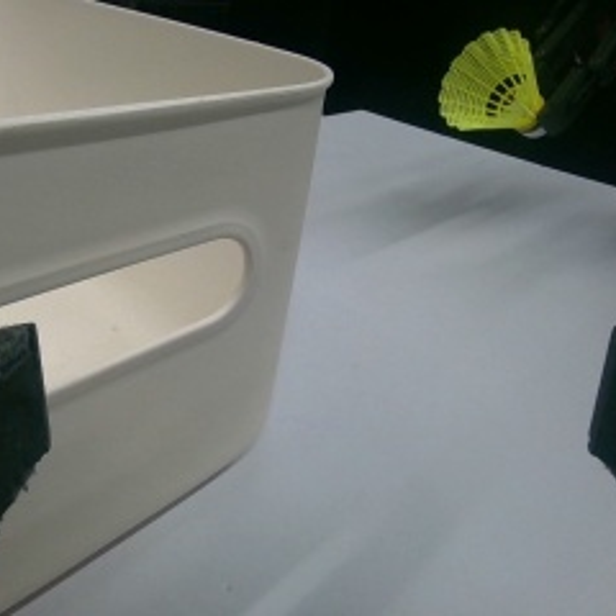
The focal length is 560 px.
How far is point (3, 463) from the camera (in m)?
0.075
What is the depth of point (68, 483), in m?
0.152
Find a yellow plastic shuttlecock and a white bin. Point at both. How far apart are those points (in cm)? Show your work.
Yellow plastic shuttlecock: at (491, 96), depth: about 35.8 cm
White bin: at (101, 147), depth: about 11.5 cm
Gap in the image plane: about 20.7 cm
Depth gap = 35.8 - 11.5 = 24.3 cm
Total distance = sqrt(gap in the image plane^2 + depth gap^2) = sqrt(20.7^2 + 24.3^2) = 31.9 cm
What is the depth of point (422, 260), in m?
0.395
